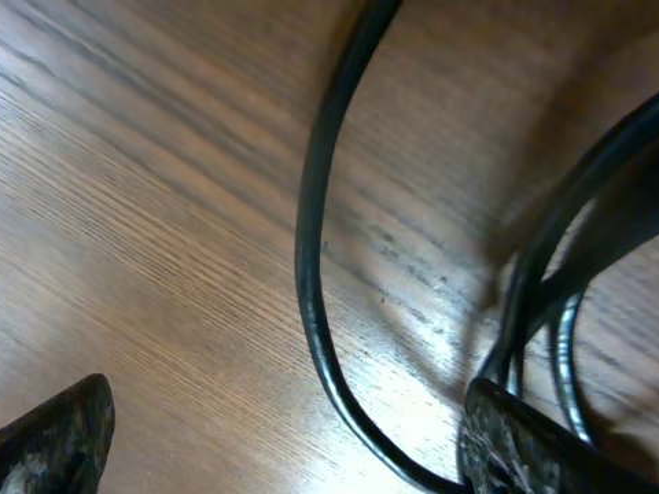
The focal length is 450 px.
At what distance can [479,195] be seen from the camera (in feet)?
0.35

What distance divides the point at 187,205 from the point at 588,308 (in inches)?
4.21

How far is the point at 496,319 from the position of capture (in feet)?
0.40

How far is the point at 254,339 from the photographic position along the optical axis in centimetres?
14.3

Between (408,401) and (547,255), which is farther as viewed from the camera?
(408,401)

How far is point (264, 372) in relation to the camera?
14.9 centimetres

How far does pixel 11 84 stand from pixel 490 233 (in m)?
0.14

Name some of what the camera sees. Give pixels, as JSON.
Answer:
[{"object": "single cord", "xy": [305, 276]}]

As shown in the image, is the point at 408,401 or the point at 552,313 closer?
the point at 552,313

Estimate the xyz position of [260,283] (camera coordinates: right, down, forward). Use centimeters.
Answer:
(-2.1, 1.1, 13.2)

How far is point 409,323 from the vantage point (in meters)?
0.13

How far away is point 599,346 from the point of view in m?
0.12

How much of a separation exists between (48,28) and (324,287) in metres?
0.10

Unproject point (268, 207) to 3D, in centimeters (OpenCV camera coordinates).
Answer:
(-1.7, -1.1, 11.9)

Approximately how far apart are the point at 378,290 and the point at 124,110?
0.08m

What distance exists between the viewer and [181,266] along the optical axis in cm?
13.5

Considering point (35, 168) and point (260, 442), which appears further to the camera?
point (260, 442)

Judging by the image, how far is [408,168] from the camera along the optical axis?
0.350 ft
